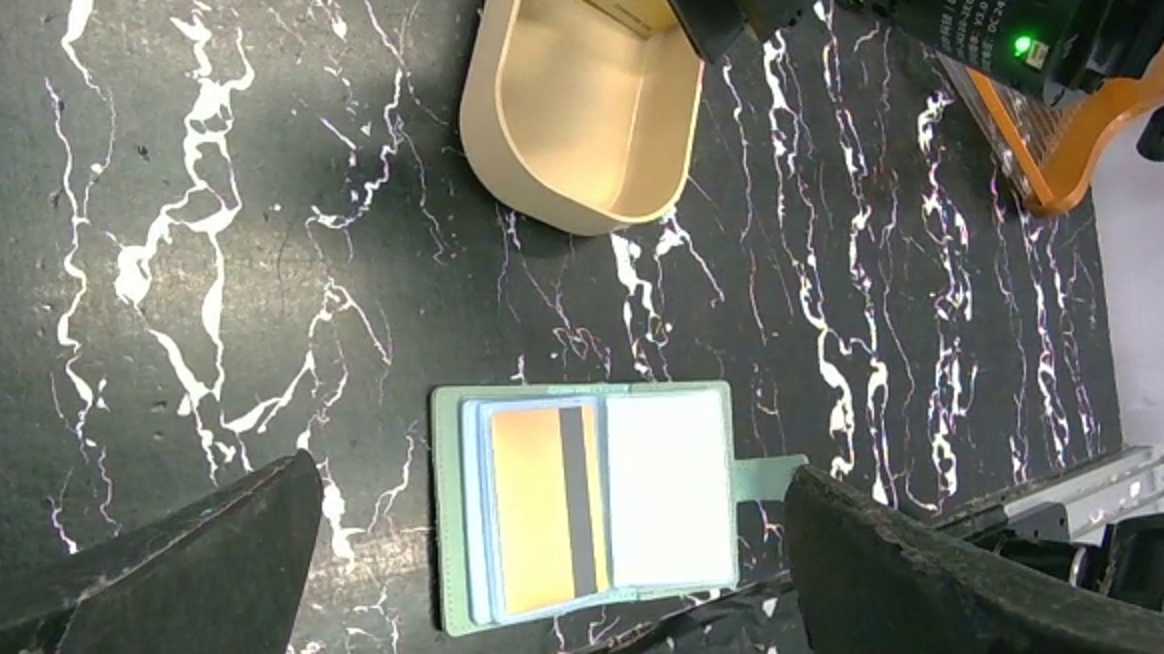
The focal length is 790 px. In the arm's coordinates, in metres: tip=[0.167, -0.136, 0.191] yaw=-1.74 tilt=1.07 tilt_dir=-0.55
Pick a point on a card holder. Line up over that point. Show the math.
Card holder: pixel (457, 517)
Spot straight below the gripper: (291, 459)
Offset right in the image ≈ 0.067 m
Offset up in the image ≈ -0.024 m
Image right, in the arm's axes = (cos(yaw), sin(yaw)) = (cos(-1.74), sin(-1.74)) = (-0.168, -0.986)
Image up, in the arm's axes = (-sin(yaw), cos(yaw)) = (0.986, -0.168)
Move = offset right × image right + offset up × image up = 0.067 × (-0.168, -0.986) + (-0.024) × (0.986, -0.168) = (-0.035, -0.062) m
New position = tip + move = (0.167, -0.136) + (-0.035, -0.062) = (0.132, -0.198) m
Distance to move = √((-0.035)² + (-0.062)²) = 0.071 m
Lined up before moving (within 0.02 m)? 0.071 ≥ 0.02, so no
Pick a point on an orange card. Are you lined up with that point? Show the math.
Orange card: pixel (529, 505)
Spot straight below the gripper: (291, 459)
Offset right in the image ≈ 0.099 m
Offset up in the image ≈ -0.020 m
Image right, in the arm's axes = (cos(yaw), sin(yaw)) = (cos(-1.74), sin(-1.74)) = (-0.168, -0.986)
Image up, in the arm's axes = (-sin(yaw), cos(yaw)) = (0.986, -0.168)
Move = offset right × image right + offset up × image up = 0.099 × (-0.168, -0.986) + (-0.020) × (0.986, -0.168) = (-0.036, -0.094) m
New position = tip + move = (0.167, -0.136) + (-0.036, -0.094) = (0.131, -0.230) m
Distance to move = √((-0.036)² + (-0.094)²) = 0.101 m
Lined up (within 0.02 m)? 0.101 ≥ 0.02, so no
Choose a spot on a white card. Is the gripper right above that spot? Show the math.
White card: pixel (671, 491)
Spot straight below the gripper: (291, 459)
Offset right in the image ≈ 0.176 m
Offset up in the image ≈ -0.016 m
Image right, in the arm's axes = (cos(yaw), sin(yaw)) = (cos(-1.74), sin(-1.74)) = (-0.168, -0.986)
Image up, in the arm's axes = (-sin(yaw), cos(yaw)) = (0.986, -0.168)
Move = offset right × image right + offset up × image up = 0.176 × (-0.168, -0.986) + (-0.016) × (0.986, -0.168) = (-0.045, -0.171) m
New position = tip + move = (0.167, -0.136) + (-0.045, -0.171) = (0.122, -0.307) m
Distance to move = √((-0.045)² + (-0.171)²) = 0.177 m
Lined up (within 0.02 m)? 0.177 ≥ 0.02, so no
